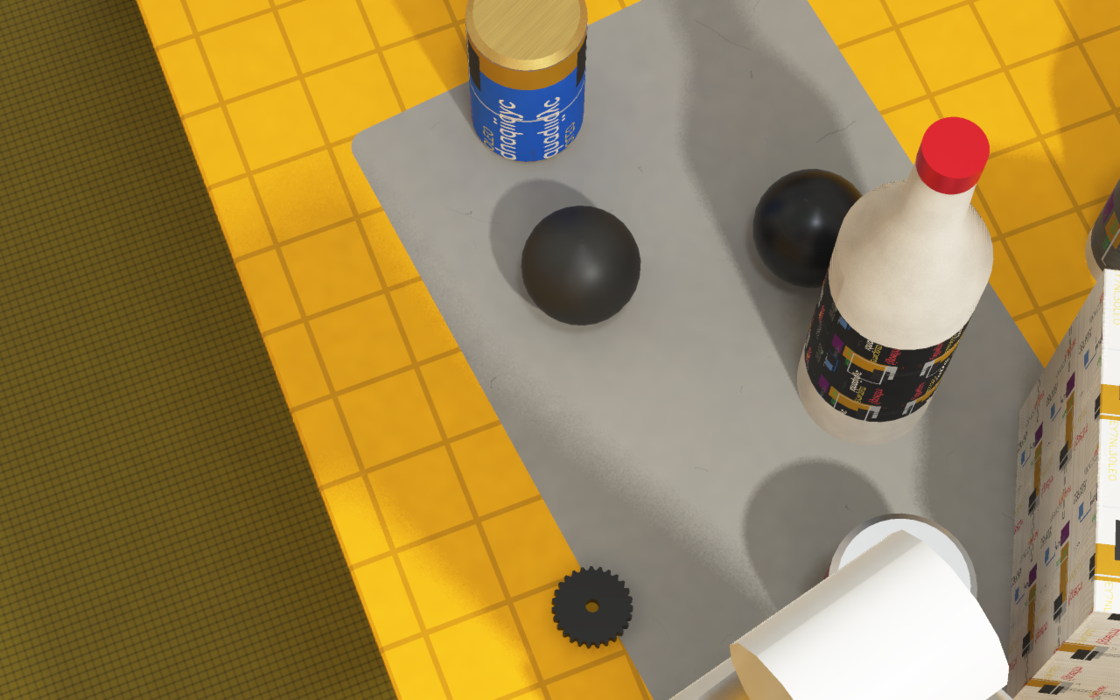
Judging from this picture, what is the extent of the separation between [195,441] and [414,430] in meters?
1.03

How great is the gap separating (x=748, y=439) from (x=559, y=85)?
223 mm

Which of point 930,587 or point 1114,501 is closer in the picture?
point 930,587

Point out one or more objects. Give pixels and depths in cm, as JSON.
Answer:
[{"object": "can", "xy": [527, 74], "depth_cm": 123.0}, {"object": "bottle", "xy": [899, 292], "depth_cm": 109.1}]

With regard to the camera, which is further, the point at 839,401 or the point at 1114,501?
the point at 839,401

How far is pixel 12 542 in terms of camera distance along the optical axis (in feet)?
7.33

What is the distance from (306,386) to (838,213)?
12.25 inches

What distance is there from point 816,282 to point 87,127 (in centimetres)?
130.3

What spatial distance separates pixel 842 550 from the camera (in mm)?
1142

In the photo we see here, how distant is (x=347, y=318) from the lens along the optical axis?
130.1cm

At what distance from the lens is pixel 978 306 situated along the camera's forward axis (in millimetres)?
1306

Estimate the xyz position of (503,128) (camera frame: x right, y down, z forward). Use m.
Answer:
(-0.032, -0.125, 1.296)

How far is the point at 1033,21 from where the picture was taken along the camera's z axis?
1.37 meters

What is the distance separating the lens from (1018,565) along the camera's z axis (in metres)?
1.24

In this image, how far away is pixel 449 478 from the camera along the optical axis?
1.27 meters

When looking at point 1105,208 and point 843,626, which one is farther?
point 1105,208

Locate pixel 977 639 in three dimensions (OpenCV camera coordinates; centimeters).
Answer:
(14.1, 9.8, 77.5)

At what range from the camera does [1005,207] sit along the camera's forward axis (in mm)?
1329
